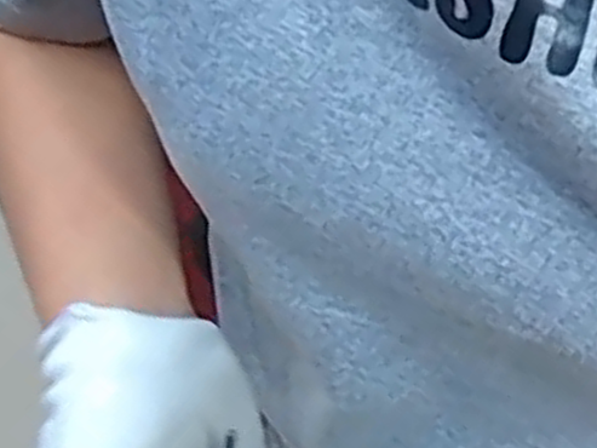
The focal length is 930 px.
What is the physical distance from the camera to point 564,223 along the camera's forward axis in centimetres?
20.7

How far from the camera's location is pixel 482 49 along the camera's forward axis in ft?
0.626

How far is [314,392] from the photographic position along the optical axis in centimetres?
30.4

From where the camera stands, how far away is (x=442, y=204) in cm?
21.7

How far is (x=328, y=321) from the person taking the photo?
26.1cm

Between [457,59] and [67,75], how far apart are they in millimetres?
171

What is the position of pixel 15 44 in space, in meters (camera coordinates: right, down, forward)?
(-0.102, -0.064, 0.332)

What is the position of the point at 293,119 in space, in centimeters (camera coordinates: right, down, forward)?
(-0.1, -2.5, 22.2)

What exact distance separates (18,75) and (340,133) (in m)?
0.156

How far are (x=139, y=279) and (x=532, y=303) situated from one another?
133 millimetres

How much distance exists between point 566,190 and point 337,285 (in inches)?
2.78

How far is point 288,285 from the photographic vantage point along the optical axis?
0.840 ft

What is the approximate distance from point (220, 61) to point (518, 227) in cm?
8.0

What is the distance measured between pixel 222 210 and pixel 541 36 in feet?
0.319

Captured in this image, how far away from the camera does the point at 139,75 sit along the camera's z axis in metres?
0.244

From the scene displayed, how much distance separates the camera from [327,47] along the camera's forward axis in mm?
216

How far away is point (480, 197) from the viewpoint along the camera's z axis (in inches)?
8.40

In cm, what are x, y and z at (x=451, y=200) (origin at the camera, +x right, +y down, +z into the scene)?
(3.5, -0.5, 21.6)
